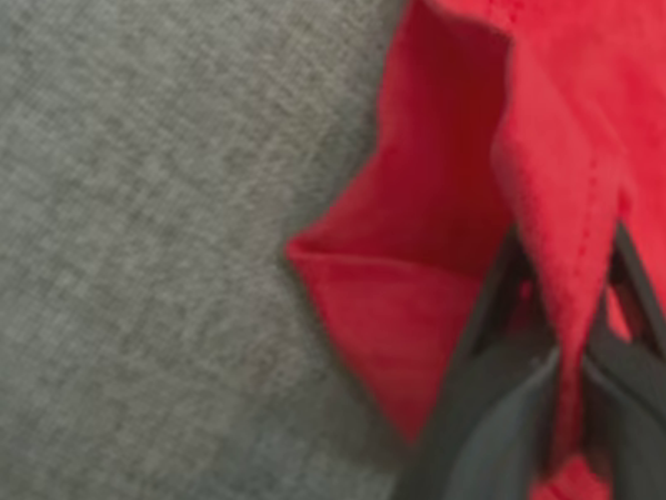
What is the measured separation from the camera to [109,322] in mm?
88

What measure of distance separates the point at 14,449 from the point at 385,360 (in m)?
0.038

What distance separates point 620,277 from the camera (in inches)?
3.67

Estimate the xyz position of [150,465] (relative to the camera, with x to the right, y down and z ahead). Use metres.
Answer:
(-0.017, 0.021, 0.089)

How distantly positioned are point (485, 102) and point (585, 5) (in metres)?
0.031

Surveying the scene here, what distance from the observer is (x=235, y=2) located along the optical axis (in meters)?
0.097

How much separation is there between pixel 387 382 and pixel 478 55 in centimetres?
4.5

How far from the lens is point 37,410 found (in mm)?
85

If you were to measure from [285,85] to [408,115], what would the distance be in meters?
0.016

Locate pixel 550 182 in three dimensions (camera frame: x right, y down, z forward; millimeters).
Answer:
(25, -8, 93)

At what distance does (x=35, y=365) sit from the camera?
85mm

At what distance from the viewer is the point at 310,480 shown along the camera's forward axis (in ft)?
0.315

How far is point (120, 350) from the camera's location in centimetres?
8.9

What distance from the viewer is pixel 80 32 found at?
8.9 cm

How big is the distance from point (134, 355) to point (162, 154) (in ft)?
0.068

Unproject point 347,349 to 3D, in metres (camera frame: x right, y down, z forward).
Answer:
(0.002, 0.012, 0.098)

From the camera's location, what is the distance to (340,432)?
0.098 metres
